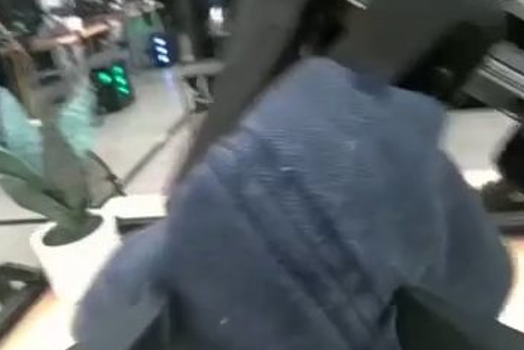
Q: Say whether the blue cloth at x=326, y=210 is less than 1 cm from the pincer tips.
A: Nope.
